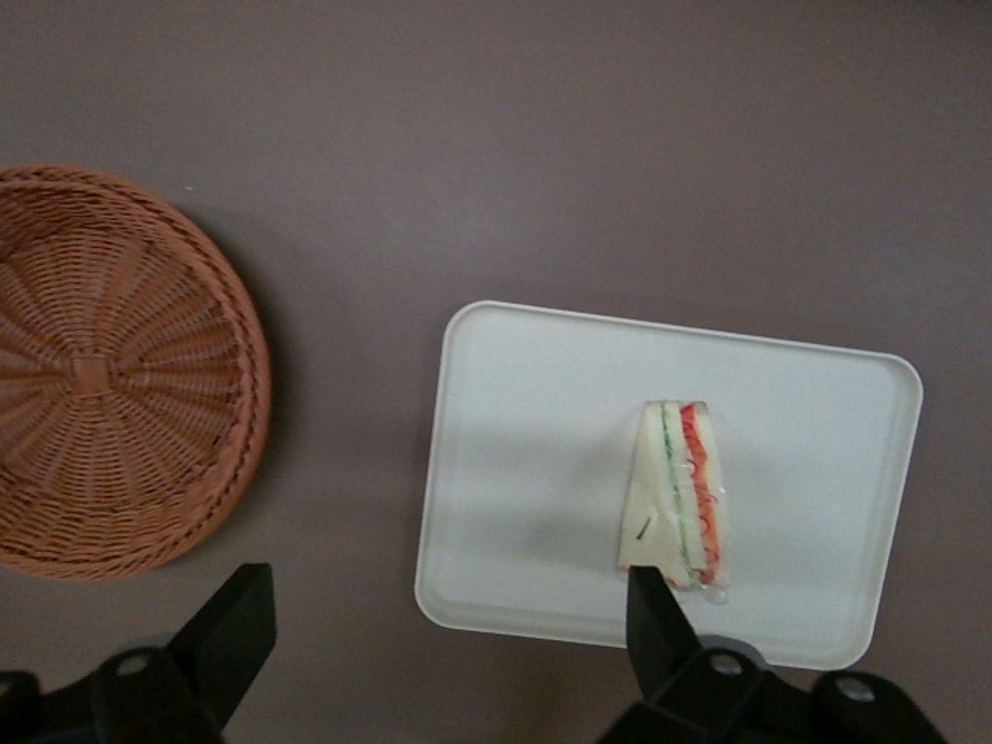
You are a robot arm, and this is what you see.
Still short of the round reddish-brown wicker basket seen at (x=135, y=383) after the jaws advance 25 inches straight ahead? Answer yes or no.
no

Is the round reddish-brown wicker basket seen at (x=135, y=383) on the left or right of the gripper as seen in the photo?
left

